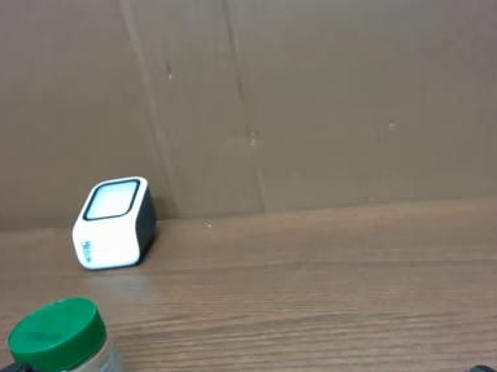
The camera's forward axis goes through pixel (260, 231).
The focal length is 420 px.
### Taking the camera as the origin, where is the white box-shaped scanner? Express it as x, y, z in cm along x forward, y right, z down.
(54.9, -19.2, 0.1)

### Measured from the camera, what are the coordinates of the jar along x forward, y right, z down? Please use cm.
(29.9, -14.4, 7.7)

